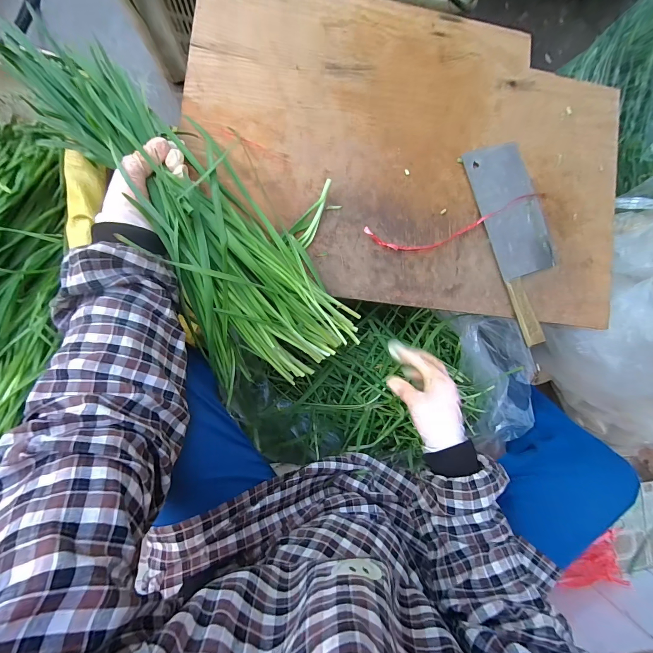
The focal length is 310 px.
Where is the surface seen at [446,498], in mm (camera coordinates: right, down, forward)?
(131, 188, 341)

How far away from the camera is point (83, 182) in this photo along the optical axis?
1.302 feet

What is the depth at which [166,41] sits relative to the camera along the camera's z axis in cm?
62.0

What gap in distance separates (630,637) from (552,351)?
0.510 metres

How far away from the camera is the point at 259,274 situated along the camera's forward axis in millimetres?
351

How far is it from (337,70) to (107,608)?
0.591 meters

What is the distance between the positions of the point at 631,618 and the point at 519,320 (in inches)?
24.02

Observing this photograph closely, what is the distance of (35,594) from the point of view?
0.153m

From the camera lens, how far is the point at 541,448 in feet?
1.522

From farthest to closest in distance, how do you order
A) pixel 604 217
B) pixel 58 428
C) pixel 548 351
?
pixel 548 351
pixel 604 217
pixel 58 428

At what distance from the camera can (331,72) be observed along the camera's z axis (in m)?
0.432

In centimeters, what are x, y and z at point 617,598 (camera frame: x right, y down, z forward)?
(55.0, 51.4, 58.9)

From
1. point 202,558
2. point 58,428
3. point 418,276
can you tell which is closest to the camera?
point 58,428

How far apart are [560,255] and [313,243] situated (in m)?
0.374

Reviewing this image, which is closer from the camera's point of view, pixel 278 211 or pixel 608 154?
pixel 278 211

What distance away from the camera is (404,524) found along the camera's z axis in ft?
1.425

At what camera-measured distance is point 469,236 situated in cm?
45.0

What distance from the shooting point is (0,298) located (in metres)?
0.385

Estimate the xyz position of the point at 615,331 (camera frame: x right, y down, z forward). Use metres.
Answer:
(0.508, 0.008, 0.546)

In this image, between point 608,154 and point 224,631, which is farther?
point 608,154

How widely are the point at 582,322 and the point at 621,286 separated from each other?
20.5 cm

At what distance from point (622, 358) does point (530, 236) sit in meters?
0.302

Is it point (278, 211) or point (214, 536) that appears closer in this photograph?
point (214, 536)
